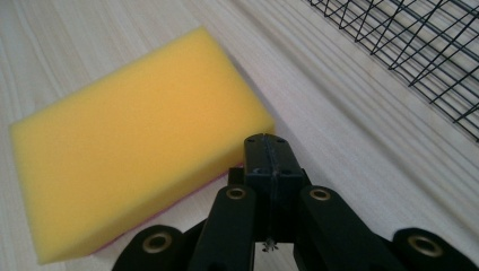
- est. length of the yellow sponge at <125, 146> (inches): 4.3
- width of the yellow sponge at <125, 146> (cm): 7.2
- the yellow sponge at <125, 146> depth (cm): 10.9
